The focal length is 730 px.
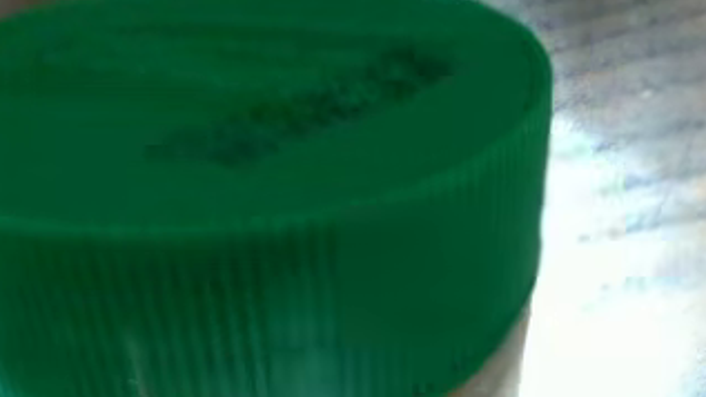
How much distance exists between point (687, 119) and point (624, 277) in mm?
33

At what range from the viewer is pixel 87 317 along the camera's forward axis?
2.42 inches

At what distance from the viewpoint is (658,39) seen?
110mm

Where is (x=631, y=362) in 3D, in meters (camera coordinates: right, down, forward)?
(0.056, 0.033, 0.147)

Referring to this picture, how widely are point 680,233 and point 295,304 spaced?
9.3 centimetres

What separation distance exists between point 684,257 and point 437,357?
0.08 metres

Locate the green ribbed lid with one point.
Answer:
(212, 143)

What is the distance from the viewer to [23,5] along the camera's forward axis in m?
0.10

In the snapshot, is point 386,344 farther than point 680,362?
No

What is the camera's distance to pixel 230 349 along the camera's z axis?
62mm

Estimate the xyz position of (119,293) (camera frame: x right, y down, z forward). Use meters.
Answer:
(-0.019, 0.008, 0.060)

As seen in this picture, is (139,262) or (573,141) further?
(573,141)

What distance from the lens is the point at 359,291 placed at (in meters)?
0.06

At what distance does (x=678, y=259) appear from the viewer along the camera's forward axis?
13.3 cm

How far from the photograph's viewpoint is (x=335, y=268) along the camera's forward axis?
2.47 inches

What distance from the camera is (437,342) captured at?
0.233 ft

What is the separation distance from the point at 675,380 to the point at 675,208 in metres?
0.04
